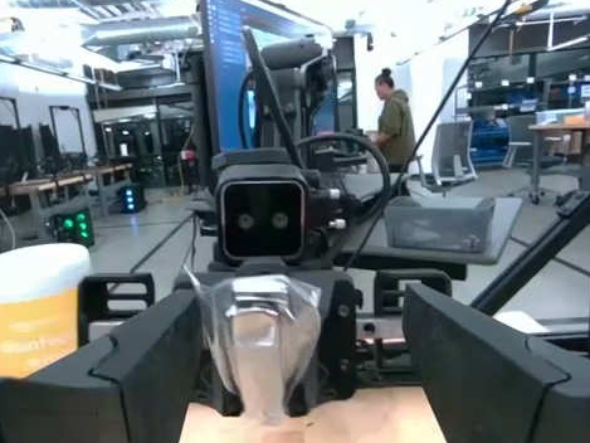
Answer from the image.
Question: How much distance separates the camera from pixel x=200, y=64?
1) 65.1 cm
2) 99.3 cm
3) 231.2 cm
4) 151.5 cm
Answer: 2)

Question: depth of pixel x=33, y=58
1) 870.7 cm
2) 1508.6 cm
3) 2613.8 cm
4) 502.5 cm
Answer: 4)

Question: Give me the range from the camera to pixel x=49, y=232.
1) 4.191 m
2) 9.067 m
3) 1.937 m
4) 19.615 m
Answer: 1)

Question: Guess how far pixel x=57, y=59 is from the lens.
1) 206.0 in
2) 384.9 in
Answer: 1)

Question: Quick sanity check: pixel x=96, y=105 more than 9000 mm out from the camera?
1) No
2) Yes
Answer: 1)

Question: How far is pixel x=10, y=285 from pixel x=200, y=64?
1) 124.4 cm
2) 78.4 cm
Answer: 2)

